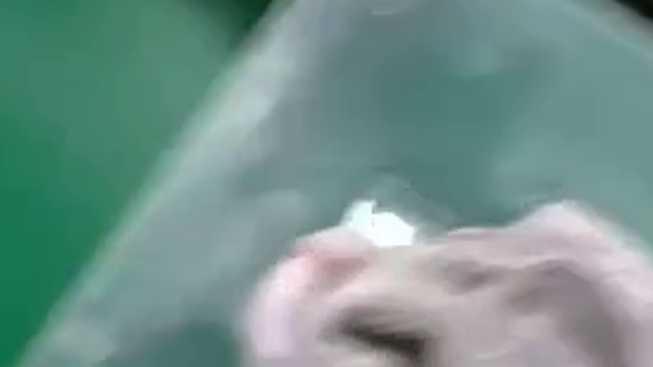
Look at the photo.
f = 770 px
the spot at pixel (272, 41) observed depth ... 20 cm.
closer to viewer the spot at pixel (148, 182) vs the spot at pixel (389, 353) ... The spot at pixel (389, 353).
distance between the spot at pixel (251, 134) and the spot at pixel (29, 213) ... 19 cm.
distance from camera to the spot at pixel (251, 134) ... 20 cm.
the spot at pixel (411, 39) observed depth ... 23 cm.
